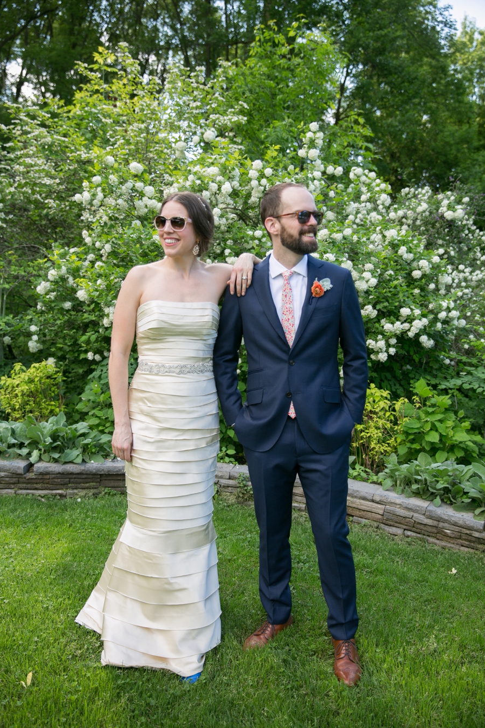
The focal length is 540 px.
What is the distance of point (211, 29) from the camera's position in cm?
1536

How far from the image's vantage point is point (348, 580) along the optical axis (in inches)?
100

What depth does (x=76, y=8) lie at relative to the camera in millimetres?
15138

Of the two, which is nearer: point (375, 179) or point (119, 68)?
point (375, 179)

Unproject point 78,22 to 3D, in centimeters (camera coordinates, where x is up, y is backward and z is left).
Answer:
(990, -1561, 476)

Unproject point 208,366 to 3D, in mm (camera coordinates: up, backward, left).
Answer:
(-11, -2777, 173)

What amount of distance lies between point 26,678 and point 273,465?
1.48 metres

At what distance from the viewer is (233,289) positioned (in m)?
2.75

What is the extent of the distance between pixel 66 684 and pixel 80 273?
3.93m

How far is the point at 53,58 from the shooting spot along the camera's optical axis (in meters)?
14.2

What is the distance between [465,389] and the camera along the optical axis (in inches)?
231

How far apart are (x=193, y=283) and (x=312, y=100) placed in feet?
25.1

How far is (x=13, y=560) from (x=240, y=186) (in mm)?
3759

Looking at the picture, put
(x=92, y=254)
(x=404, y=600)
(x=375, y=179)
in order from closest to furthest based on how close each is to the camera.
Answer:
(x=404, y=600) → (x=92, y=254) → (x=375, y=179)

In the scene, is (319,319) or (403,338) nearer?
(319,319)

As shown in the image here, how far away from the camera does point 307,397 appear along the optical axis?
251 centimetres

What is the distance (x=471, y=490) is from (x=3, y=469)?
12.5 ft

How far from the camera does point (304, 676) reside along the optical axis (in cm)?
252

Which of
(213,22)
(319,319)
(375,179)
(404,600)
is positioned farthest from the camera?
(213,22)

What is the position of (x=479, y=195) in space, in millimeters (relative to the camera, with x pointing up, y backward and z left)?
(3195, -10240, -4503)

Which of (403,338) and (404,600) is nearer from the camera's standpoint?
(404,600)

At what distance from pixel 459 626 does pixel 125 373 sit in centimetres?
224

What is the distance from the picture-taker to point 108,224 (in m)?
5.20
